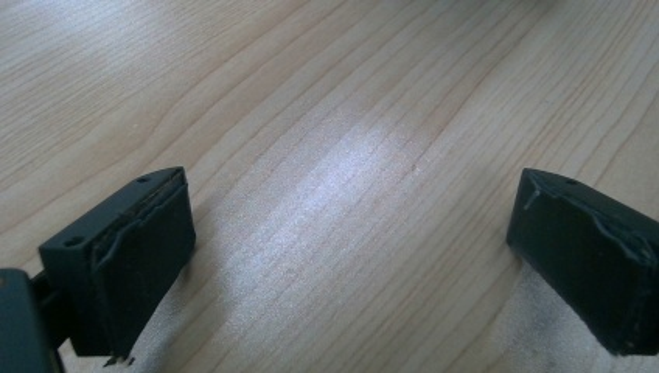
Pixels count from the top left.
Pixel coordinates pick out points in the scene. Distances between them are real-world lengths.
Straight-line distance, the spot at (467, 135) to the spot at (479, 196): 2.2 centimeters.
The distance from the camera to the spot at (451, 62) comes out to 12.7 centimeters.
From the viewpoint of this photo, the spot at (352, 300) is 9.3 centimeters away.
